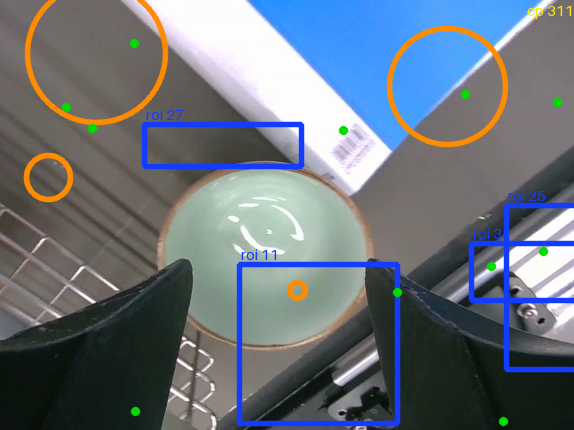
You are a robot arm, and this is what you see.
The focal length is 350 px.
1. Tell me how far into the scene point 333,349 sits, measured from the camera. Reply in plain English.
Its depth is about 0.320 m.
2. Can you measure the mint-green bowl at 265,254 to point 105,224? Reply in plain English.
Best guess: 0.120 m.
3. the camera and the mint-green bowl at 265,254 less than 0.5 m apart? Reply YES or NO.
YES
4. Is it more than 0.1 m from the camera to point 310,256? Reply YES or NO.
YES
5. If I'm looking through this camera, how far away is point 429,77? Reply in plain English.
Approximately 0.215 m.
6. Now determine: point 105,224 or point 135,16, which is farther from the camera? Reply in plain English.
That's point 105,224.
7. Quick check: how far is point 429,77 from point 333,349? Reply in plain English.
Somewhere around 0.236 m.
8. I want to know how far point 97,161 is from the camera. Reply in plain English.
Close to 0.236 m.
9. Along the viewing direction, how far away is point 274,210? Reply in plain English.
Approximately 0.231 m.
